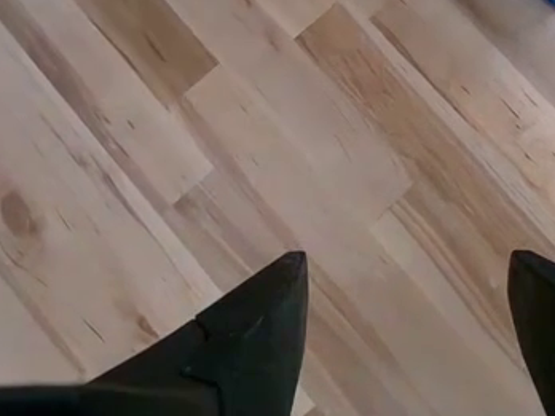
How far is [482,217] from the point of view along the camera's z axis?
0.291 metres

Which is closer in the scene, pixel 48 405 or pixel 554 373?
pixel 48 405

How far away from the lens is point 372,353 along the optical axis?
0.972 ft

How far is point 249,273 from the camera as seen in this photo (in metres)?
0.314

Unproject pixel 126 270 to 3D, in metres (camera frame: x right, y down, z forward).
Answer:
(-0.087, 0.036, 0.328)

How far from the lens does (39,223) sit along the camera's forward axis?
0.341 meters

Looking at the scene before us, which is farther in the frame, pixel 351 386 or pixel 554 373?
pixel 351 386

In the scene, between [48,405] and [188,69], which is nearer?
[48,405]

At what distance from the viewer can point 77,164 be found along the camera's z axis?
0.340 metres

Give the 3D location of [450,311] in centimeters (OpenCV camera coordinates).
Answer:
(10.0, 6.0, 29.0)

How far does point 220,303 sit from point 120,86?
0.285m

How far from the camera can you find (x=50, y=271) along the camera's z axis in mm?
336

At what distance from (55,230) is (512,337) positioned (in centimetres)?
27.9

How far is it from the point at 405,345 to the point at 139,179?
187 millimetres

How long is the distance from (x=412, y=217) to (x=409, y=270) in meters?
0.031

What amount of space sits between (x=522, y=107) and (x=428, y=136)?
60 millimetres

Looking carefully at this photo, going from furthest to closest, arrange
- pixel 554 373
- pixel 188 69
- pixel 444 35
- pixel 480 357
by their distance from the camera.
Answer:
pixel 188 69 → pixel 444 35 → pixel 480 357 → pixel 554 373

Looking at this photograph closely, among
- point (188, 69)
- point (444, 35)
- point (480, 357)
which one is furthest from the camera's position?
point (188, 69)

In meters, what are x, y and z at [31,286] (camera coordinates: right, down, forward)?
(-0.143, 0.046, 0.338)

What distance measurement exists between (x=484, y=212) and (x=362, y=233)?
0.073 meters

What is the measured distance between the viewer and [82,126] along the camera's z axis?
0.342m

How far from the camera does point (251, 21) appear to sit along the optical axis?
328 mm

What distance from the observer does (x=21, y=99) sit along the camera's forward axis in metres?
0.351
